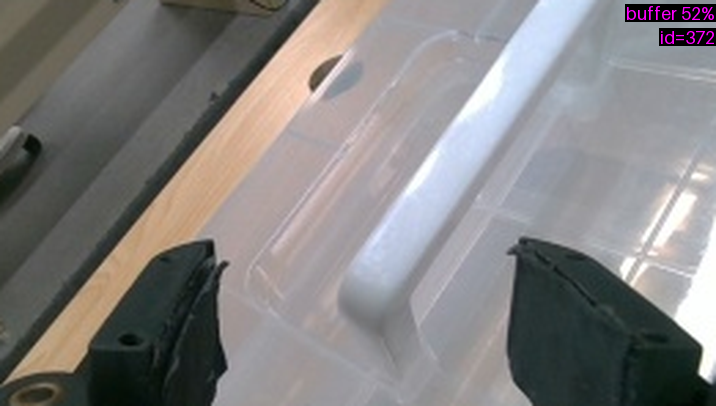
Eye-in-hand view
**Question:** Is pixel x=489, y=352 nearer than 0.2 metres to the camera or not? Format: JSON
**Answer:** {"estimate": false}

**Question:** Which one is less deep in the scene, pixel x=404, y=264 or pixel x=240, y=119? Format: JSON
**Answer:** {"estimate": "pixel x=404, y=264"}

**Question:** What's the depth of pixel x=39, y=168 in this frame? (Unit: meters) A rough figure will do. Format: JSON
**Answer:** {"estimate_m": 1.74}

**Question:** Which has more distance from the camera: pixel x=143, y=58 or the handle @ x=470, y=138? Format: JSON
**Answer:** {"estimate": "pixel x=143, y=58"}

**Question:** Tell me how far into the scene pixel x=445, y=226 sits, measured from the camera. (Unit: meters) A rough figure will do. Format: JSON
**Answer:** {"estimate_m": 0.13}

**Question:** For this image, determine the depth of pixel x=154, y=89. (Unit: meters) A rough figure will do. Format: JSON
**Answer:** {"estimate_m": 1.76}

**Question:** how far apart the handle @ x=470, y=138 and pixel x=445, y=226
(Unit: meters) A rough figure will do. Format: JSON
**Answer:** {"estimate_m": 0.02}

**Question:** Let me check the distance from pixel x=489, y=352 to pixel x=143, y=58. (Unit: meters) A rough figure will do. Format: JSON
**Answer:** {"estimate_m": 1.81}

